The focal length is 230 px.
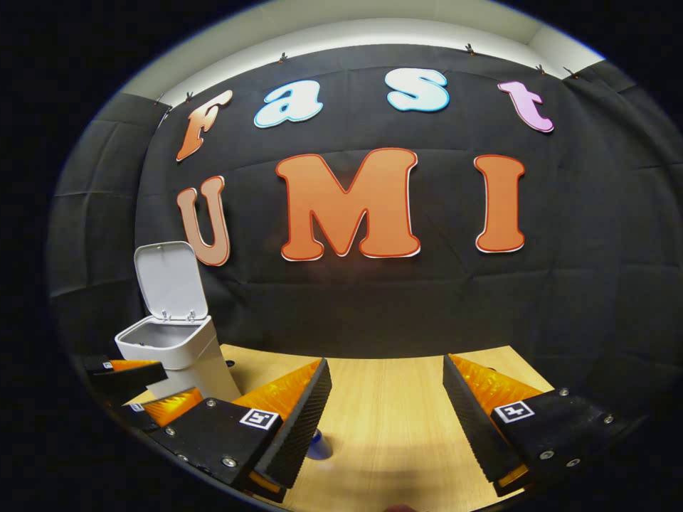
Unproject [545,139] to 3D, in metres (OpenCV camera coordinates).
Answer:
(0.627, -0.449, 0.406)

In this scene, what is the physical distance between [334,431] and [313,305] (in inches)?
15.84

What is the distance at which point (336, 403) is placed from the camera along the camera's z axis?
461 mm

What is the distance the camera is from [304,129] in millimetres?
563

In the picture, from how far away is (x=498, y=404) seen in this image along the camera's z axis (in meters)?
0.063

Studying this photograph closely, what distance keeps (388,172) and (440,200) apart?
0.517 feet

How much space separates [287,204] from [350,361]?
0.578 metres

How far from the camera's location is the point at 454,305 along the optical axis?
572mm

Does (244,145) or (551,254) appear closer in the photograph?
(551,254)

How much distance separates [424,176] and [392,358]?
0.629 m

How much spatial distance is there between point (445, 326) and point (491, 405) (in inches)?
23.63

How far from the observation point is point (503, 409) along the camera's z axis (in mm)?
54

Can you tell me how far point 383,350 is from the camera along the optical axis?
0.647 meters

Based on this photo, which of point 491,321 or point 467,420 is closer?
point 467,420

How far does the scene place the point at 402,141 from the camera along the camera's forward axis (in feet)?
1.693

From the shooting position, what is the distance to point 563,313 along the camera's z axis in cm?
48.5

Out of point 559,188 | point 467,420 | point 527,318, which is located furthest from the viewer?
point 527,318

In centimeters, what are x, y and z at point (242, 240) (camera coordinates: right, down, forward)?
(-31.0, -5.7, 65.8)

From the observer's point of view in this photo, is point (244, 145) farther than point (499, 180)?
Yes

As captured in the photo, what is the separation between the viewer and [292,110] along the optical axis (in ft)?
1.851

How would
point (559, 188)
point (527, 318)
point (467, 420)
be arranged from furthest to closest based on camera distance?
point (527, 318), point (559, 188), point (467, 420)

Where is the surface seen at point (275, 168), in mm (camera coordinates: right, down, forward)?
(-199, -286, 597)

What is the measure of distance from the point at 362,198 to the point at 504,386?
54.2 cm
